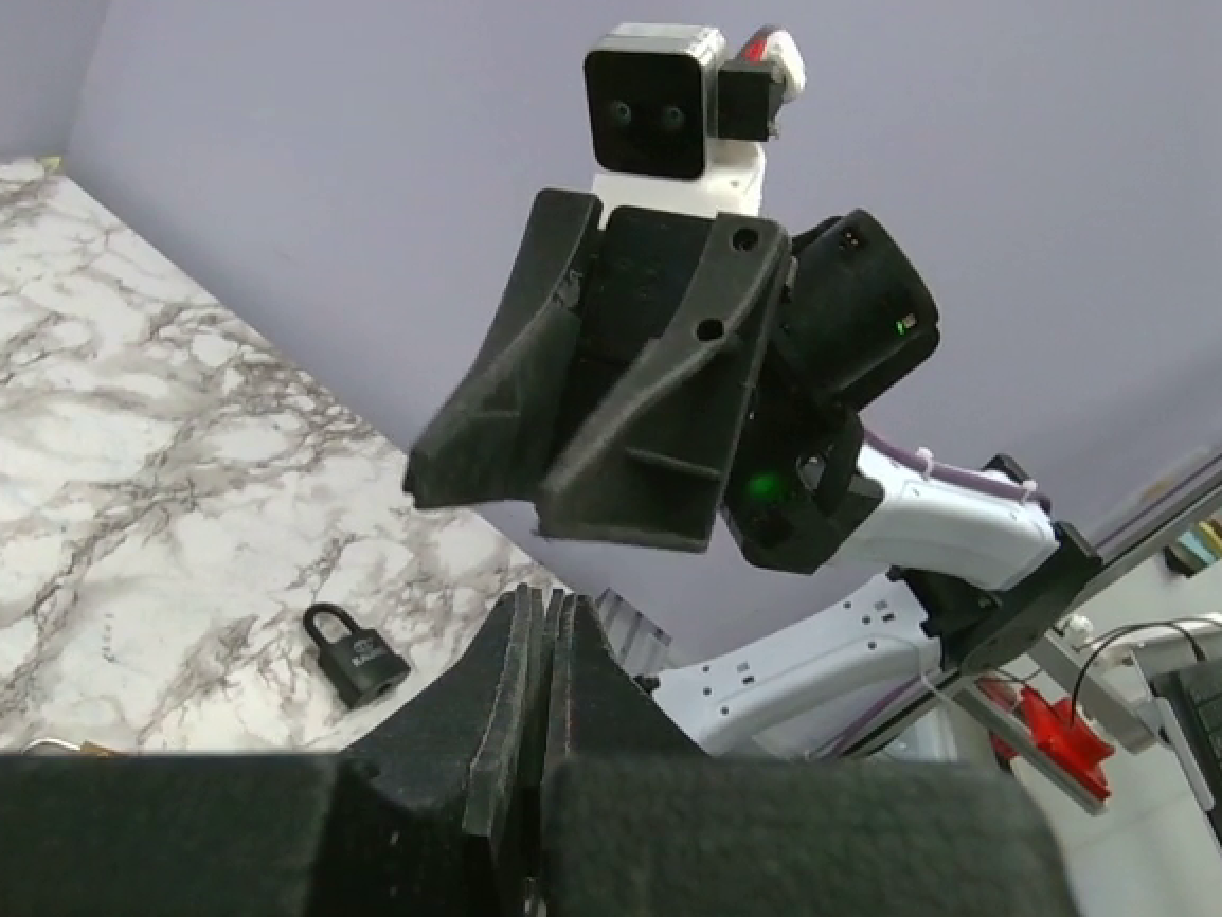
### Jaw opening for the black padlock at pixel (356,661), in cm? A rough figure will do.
5 cm

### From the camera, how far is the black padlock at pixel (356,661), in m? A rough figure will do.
0.62 m

